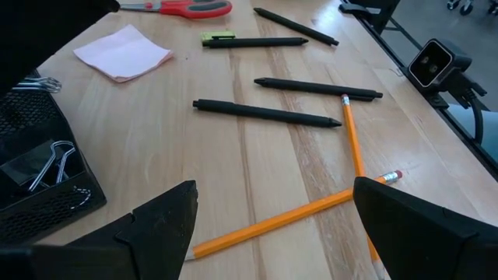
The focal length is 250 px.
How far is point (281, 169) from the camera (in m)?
0.204
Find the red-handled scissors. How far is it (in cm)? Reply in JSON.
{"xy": [196, 11], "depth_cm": 34.9}
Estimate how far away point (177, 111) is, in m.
0.233
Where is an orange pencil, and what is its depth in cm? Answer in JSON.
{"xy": [237, 236], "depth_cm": 16.2}
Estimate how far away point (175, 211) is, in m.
0.083
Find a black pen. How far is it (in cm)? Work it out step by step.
Location: (216, 106)
Opposite edges: (193, 102), (340, 125)
Size in pixels = √((340 - 193)² + (125 - 102)²) = 149 px
Physical size ≈ 14.2 cm
Distance = focal length · physical size / size in pixels = 250 · 14.2 / 149 = 23.8 cm
